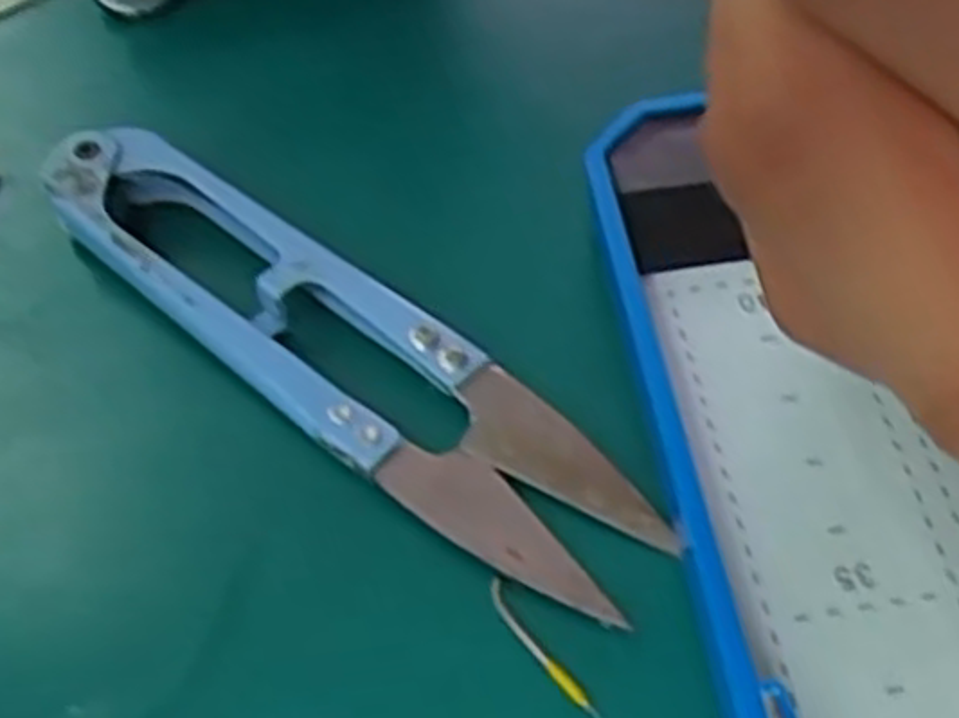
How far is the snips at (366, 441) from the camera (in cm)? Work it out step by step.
Edge pixels: (43, 183), (628, 622)
Real size ≈ 9.4 cm
Apparent size = sqrt((628 - 43)^2 + (622 - 183)^2) = 731 px
Focal length ≈ 1260 px
Depth = focal length * real size / apparent size = 1260 * 9.4 / 731 = 16.2 cm
